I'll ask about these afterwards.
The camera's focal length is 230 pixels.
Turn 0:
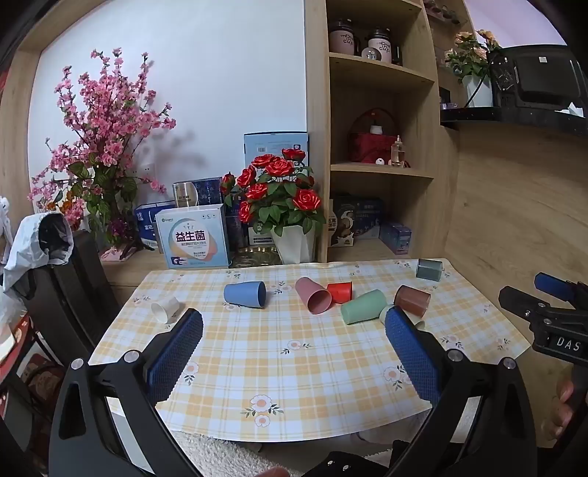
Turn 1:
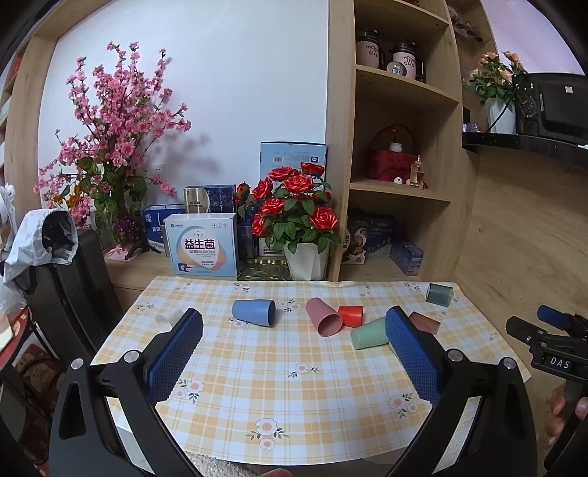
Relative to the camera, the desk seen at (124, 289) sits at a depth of 0.741 m.
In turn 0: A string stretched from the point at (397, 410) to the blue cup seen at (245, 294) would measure 0.456 m.
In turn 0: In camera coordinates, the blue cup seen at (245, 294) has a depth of 0.575 m.
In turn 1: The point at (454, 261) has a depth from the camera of 0.760 m.
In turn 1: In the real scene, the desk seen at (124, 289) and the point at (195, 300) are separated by 0.404 m, point to point.
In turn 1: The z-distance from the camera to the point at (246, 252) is 0.970 m.
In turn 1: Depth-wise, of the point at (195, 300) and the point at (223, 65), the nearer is the point at (195, 300).
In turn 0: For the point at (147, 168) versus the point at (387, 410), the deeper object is the point at (147, 168).
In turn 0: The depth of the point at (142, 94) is 0.773 m.
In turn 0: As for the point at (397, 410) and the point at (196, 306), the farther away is the point at (196, 306).
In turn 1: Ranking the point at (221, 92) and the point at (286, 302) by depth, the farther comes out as the point at (221, 92).
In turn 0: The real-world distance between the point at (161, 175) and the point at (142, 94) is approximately 0.472 m.
